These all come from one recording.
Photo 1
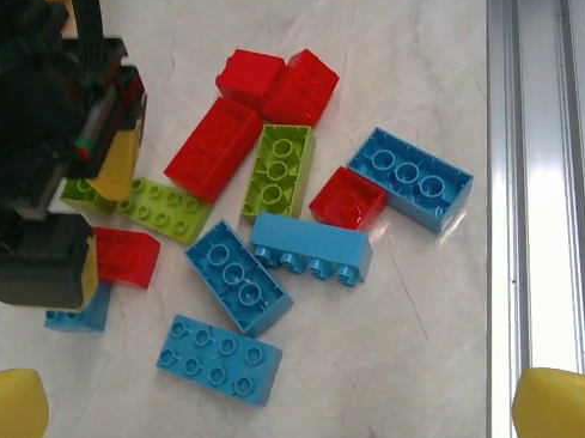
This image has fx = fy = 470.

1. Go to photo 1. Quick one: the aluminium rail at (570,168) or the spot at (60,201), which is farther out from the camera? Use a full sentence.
Comparing the aluminium rail at (570,168) and the spot at (60,201), the more distant object is the spot at (60,201).
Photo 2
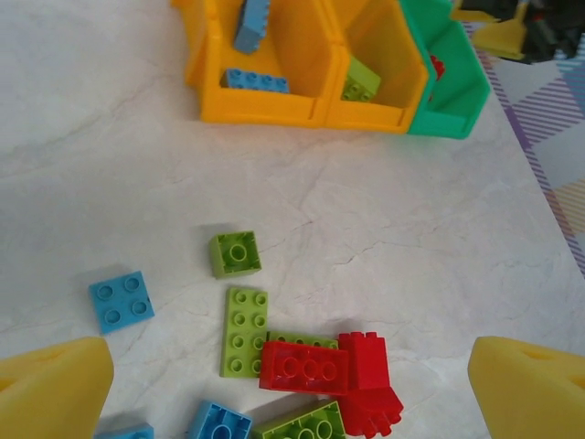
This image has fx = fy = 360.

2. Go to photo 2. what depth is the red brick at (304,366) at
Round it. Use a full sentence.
Relative to the camera, the red brick at (304,366) sits at a depth of 10 inches.
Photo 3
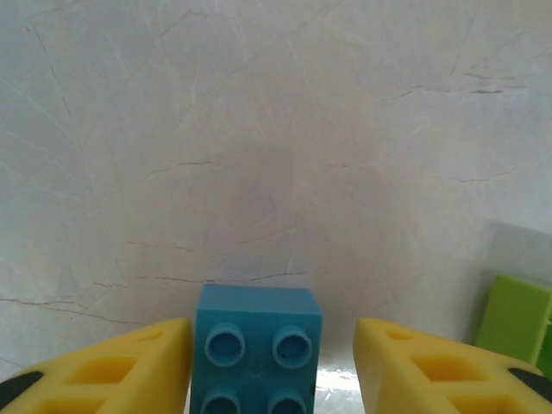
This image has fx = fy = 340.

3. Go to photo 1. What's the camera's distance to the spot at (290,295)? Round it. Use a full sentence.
The camera sees the spot at (290,295) at a depth of 11 inches.
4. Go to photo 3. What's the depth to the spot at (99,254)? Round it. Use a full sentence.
Looking through the camera, the spot at (99,254) is about 4 inches away.
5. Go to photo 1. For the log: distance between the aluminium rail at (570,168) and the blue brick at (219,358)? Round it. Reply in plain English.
Straight-line distance, the aluminium rail at (570,168) to the blue brick at (219,358): 9 inches.
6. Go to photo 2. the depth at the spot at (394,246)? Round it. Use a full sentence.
Seen from the camera, the spot at (394,246) lies at a depth of 15 inches.
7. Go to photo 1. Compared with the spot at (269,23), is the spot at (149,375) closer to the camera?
yep
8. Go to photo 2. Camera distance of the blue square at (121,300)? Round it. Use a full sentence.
The distance between the camera and the blue square at (121,300) comes out to 9 inches.
